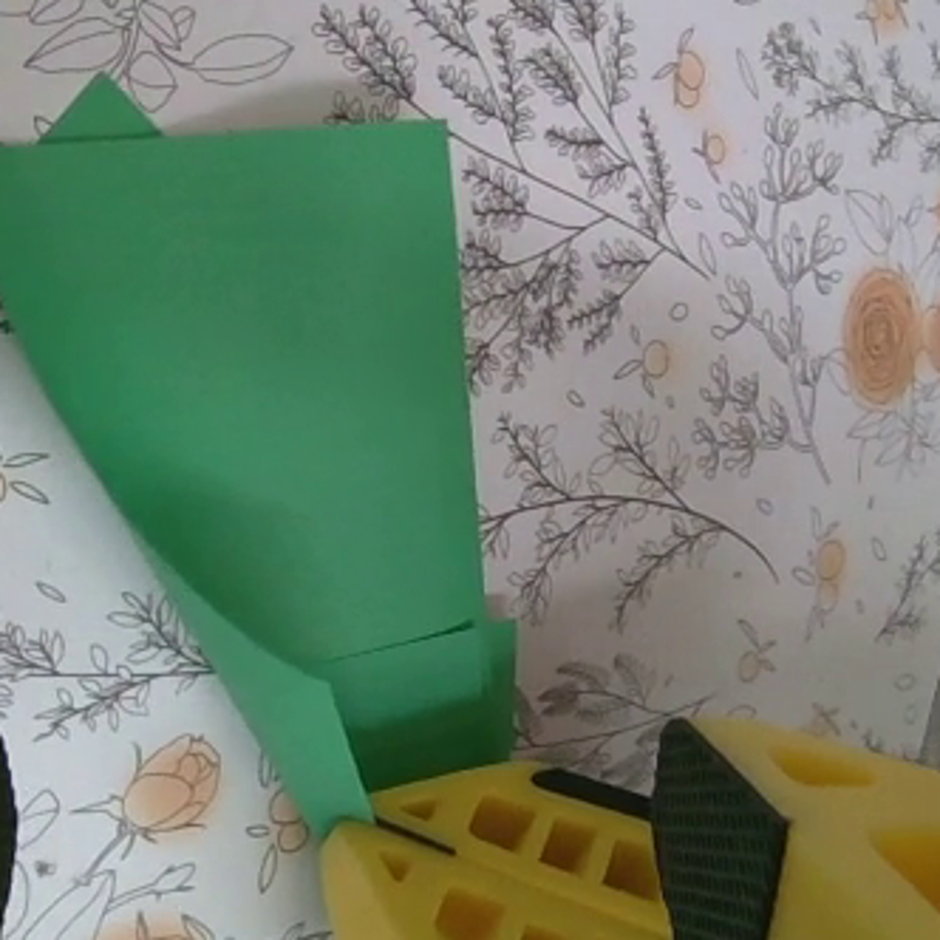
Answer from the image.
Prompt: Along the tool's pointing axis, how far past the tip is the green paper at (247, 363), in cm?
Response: Around 10.3 centimeters to go.

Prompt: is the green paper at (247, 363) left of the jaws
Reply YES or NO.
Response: YES.

